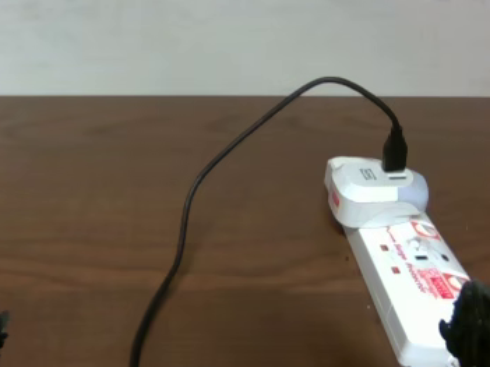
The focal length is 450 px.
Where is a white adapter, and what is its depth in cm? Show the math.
Location: (413, 272)
Endpoints: (363, 276), (443, 241)
Size in pixels = √((443 - 363)² + (276 - 241)²) = 87 px
Actual size ≈ 6.3 cm
Distance = focal length · actual size / size in pixels = 450 · 6.3 / 87 = 32.6 cm
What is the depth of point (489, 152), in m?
0.479
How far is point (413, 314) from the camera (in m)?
0.269
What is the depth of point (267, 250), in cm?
35.5
